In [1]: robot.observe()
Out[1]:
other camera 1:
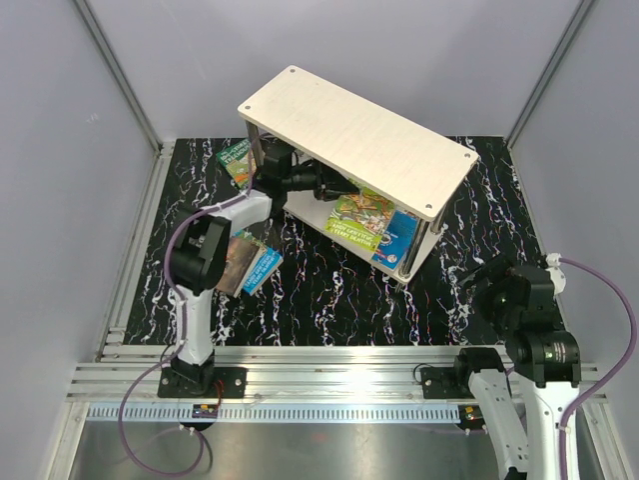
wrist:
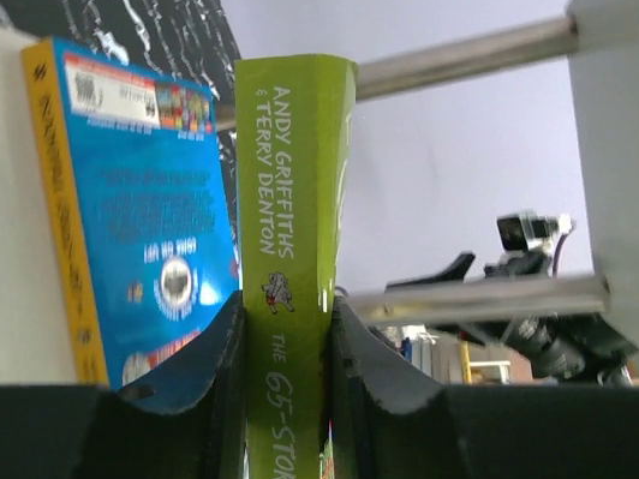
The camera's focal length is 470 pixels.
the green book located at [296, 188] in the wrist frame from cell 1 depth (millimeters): 105
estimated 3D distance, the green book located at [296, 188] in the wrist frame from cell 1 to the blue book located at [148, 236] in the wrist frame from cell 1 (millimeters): 178
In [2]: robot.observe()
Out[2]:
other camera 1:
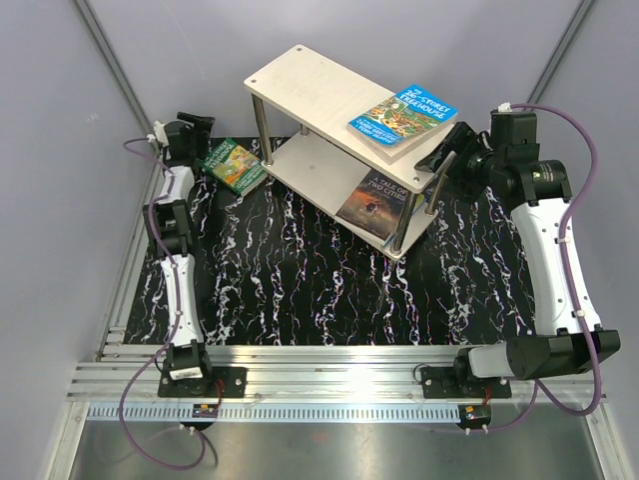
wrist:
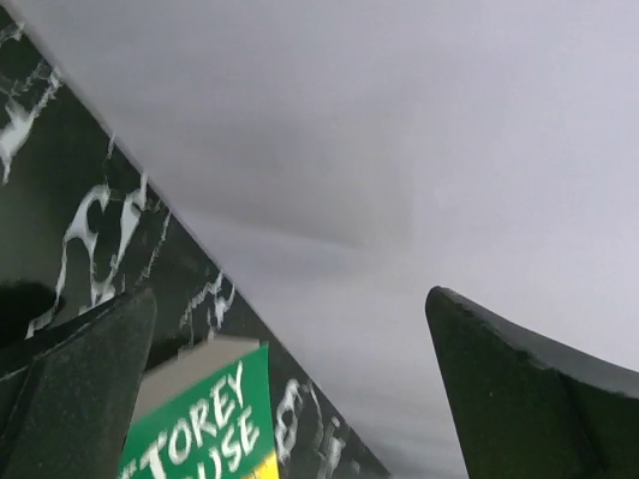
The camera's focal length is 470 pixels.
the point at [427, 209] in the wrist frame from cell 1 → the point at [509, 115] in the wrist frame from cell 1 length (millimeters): 199
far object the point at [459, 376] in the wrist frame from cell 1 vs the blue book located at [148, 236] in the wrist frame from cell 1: point at [459, 376] in the wrist frame from cell 1
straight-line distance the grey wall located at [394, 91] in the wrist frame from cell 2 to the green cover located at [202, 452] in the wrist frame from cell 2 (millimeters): 137
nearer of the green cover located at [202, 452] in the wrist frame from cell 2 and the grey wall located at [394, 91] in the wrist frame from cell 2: grey wall
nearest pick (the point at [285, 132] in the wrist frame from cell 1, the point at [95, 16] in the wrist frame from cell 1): point at [285, 132] in the wrist frame from cell 1
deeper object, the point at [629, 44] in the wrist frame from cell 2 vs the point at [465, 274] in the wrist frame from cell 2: point at [465, 274] in the wrist frame from cell 2
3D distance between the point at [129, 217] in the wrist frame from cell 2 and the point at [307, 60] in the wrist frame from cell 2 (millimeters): 87
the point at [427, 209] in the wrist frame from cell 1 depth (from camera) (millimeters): 796
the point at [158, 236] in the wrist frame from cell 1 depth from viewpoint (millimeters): 266
